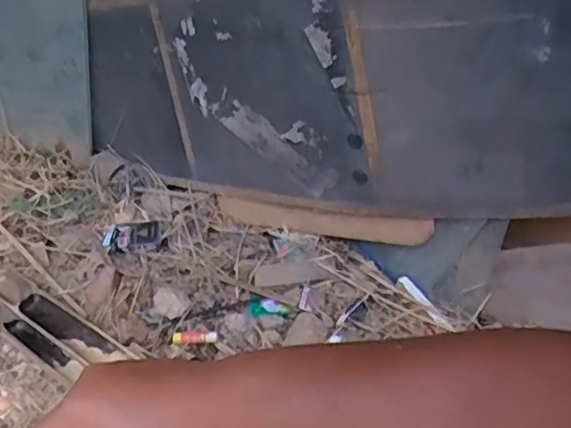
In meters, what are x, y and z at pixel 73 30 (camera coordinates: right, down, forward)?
(-0.448, -0.389, 1.301)

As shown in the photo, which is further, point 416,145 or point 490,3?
point 416,145

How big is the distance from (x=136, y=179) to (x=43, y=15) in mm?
409

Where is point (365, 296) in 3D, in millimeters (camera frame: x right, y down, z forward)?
(131, 136, 1011)

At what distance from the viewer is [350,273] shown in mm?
1053

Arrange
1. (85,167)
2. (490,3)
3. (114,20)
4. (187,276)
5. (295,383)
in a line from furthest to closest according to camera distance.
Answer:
1. (85,167)
2. (114,20)
3. (187,276)
4. (490,3)
5. (295,383)

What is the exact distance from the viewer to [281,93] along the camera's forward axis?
38.55 inches

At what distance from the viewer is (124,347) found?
3.308 ft

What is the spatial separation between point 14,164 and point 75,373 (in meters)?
0.643

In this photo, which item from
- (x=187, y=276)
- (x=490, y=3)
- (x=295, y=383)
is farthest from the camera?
(x=187, y=276)

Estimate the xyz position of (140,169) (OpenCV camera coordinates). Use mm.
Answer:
(-319, -97, 1354)

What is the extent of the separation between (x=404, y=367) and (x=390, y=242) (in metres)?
0.717

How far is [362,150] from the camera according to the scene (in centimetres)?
94.3

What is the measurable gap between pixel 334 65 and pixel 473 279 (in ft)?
1.304

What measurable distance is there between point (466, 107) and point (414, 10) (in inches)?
5.90

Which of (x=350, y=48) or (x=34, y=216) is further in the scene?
(x=34, y=216)

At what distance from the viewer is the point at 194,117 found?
1164 millimetres

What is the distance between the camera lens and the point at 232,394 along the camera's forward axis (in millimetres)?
340

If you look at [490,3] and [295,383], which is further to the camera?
[490,3]

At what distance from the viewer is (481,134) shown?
0.835 m

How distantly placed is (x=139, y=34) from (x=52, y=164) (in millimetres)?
423

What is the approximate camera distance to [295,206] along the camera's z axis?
108.3 cm

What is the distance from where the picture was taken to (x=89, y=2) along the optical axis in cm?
125.1
